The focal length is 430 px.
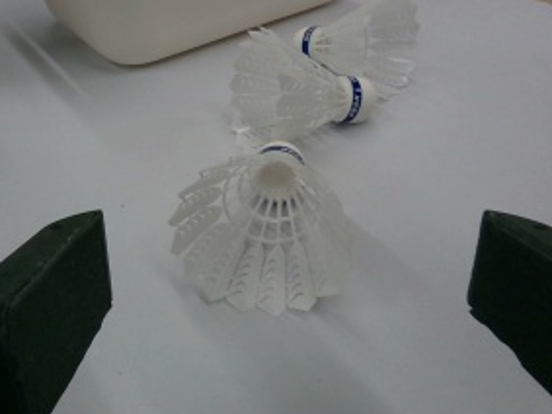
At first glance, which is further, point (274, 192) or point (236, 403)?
point (274, 192)

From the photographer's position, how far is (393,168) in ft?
0.728

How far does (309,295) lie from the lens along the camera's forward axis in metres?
0.161

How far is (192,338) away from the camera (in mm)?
152

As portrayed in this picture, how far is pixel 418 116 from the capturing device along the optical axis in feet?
0.847

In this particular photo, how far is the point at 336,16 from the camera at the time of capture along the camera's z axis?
37.6 centimetres

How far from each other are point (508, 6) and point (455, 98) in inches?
7.23

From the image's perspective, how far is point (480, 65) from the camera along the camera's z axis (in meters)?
0.305

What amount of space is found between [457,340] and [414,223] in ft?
0.187

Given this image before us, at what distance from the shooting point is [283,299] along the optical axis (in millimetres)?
164

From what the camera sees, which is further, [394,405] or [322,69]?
[322,69]

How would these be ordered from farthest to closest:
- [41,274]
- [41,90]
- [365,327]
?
[41,90]
[365,327]
[41,274]

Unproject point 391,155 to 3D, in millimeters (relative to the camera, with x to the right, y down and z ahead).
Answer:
(61, -28, 230)

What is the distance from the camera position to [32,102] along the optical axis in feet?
0.893

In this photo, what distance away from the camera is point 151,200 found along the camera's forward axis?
0.204 m

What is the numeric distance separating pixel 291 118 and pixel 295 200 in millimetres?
44

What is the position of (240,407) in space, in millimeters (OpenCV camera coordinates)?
(-11, 64, 135)

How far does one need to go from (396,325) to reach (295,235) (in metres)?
0.054

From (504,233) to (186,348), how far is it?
10.8 cm

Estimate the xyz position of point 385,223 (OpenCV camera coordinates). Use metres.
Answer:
(0.049, 0.007, 0.194)

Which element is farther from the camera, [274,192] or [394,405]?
[274,192]

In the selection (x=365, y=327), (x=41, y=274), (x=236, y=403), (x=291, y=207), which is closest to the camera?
(x=41, y=274)

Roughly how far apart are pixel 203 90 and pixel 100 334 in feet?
0.596
